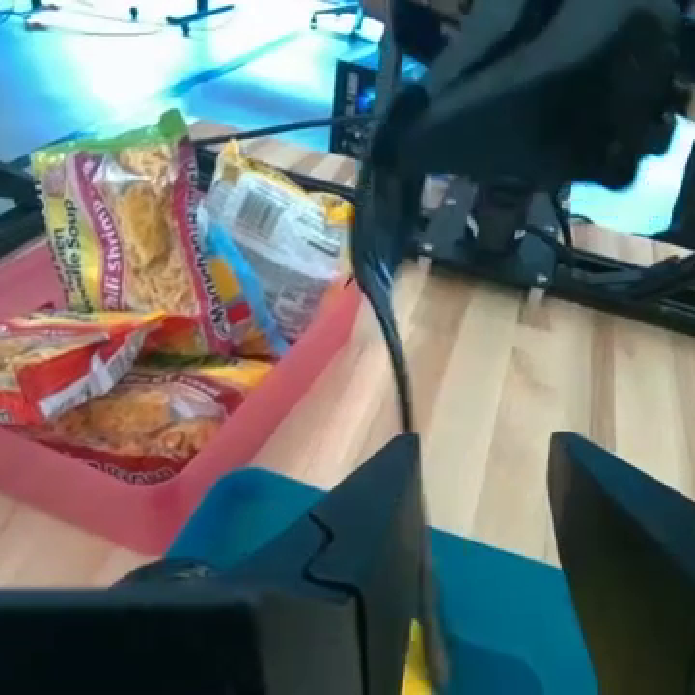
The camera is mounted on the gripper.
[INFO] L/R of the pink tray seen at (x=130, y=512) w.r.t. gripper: Left.
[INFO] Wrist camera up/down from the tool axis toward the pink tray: Down.
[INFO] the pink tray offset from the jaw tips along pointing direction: 5.9 inches.
